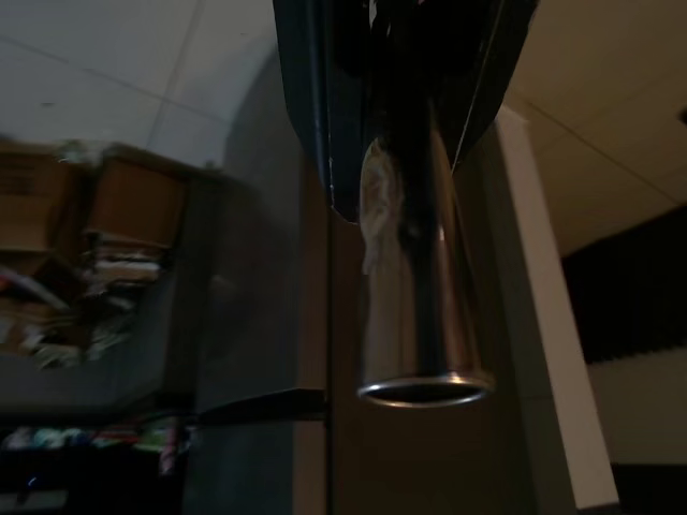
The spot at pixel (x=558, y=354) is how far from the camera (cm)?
84 cm.
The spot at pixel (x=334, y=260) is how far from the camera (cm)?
68 cm.
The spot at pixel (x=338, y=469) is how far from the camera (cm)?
56 cm.
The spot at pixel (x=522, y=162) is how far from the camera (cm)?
98 cm.
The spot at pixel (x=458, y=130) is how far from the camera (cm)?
7 cm.
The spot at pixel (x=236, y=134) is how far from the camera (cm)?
106 cm.
